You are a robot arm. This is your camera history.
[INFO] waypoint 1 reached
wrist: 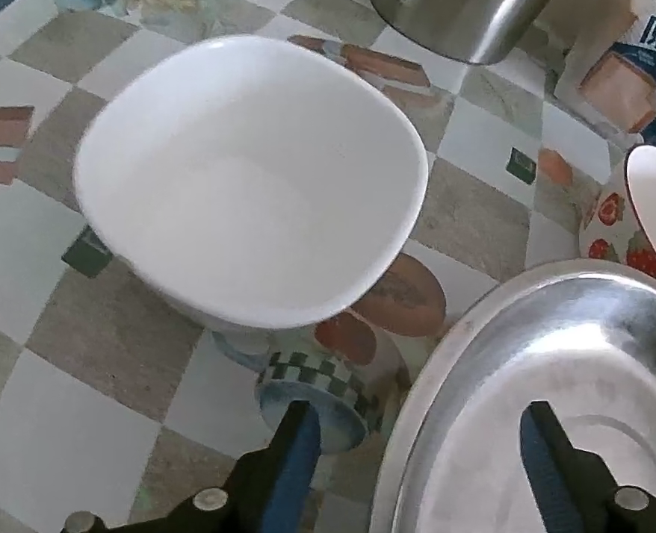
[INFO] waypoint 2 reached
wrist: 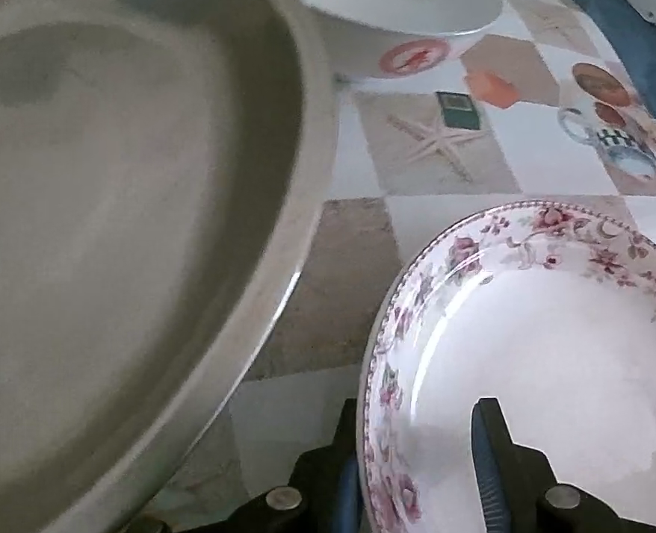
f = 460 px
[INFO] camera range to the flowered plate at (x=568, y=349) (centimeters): 14.7
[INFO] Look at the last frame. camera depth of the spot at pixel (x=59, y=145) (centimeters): 12.8
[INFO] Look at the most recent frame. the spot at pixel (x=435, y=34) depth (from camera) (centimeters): 14.2
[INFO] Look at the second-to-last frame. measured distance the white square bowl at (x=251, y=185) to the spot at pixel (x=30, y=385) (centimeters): 13.1
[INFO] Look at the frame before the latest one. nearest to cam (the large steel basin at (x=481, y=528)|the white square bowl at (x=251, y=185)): large steel basin
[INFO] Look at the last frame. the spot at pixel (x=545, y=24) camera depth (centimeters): 26.8
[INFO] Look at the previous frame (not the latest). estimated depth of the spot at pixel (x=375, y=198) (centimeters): 16.9
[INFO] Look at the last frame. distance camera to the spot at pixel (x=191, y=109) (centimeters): 13.9
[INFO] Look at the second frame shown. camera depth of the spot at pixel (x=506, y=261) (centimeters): 15.0
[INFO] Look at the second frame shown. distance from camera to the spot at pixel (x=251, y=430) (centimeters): 13.0
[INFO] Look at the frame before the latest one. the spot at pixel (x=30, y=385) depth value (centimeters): 14.8
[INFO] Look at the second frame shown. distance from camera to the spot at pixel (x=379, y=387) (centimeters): 11.4
